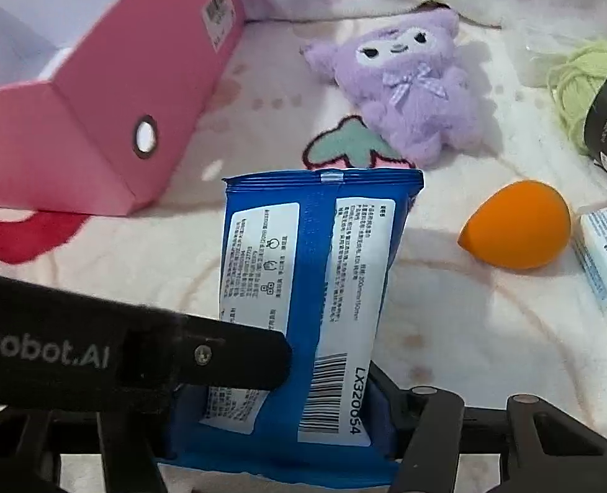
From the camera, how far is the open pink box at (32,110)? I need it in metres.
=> 0.193
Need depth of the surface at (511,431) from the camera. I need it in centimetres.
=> 7.6
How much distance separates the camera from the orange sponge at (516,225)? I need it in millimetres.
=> 189
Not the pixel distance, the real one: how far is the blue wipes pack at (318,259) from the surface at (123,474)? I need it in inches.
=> 4.0
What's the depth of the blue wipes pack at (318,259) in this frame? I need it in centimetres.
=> 15.2
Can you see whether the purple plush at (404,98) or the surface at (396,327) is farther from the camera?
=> purple plush at (404,98)
